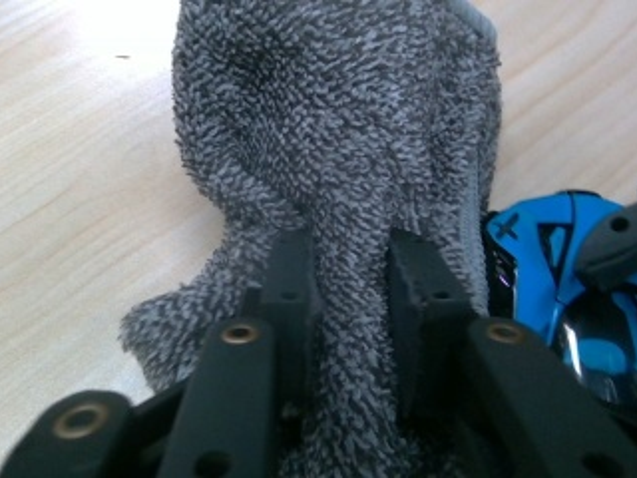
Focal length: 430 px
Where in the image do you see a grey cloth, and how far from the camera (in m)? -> x=333, y=128, 0.09 metres
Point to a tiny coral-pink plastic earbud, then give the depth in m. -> I can't spot any tiny coral-pink plastic earbud.
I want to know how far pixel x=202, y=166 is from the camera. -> Its depth is about 0.09 metres.
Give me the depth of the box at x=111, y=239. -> I don't see any box in this image.
